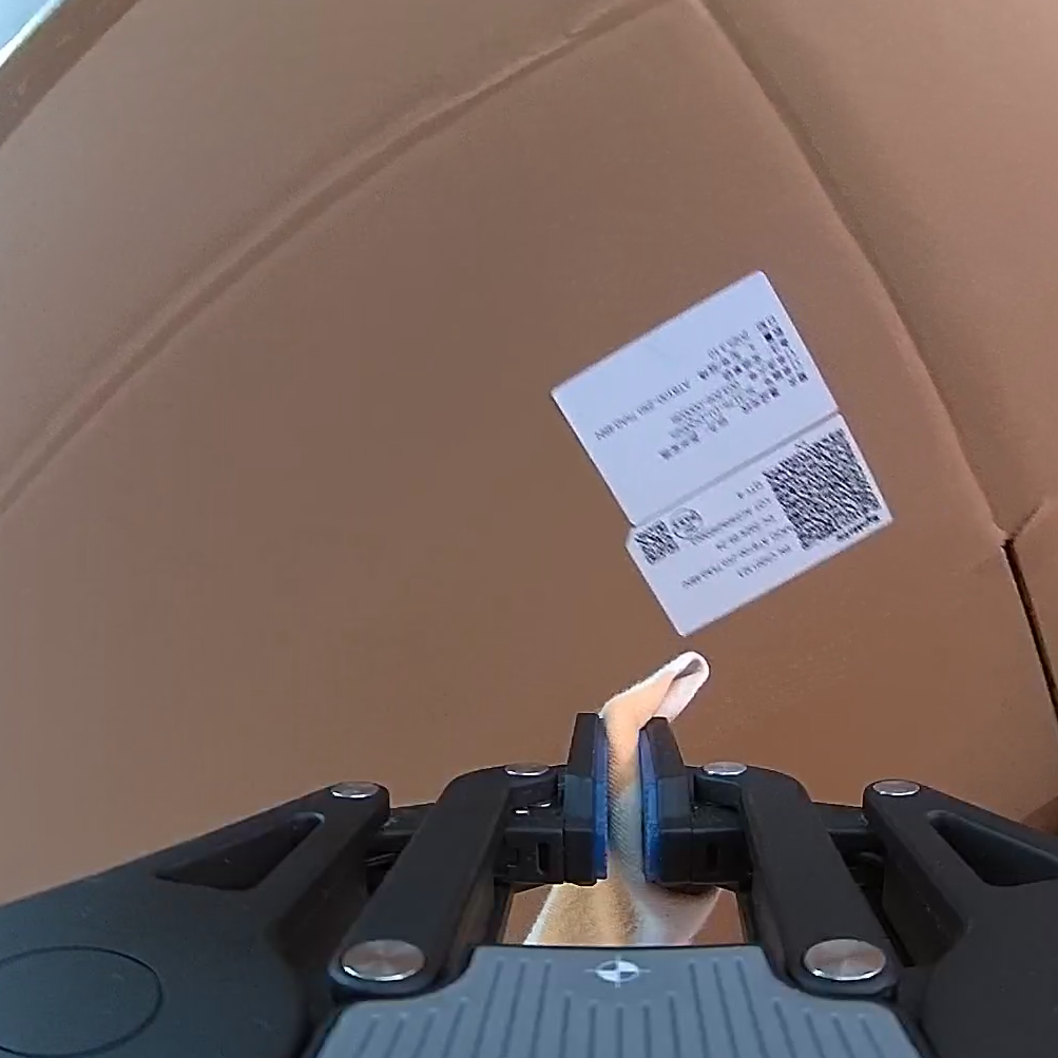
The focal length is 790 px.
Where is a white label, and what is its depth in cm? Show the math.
Position in the image: (714, 431)
Edge pixels: (653, 330), (787, 580)
Size in pixels = √((787 - 653)² + (580 - 330)²) = 284 px
Physical size ≈ 8.8 cm
Distance = focal length · physical size / size in pixels = 790 · 8.8 / 284 = 24.5 cm
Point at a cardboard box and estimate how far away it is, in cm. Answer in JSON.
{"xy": [210, 450], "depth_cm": 24.8}
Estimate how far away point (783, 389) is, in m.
0.226
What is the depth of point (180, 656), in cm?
27.4
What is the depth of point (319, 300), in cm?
23.0
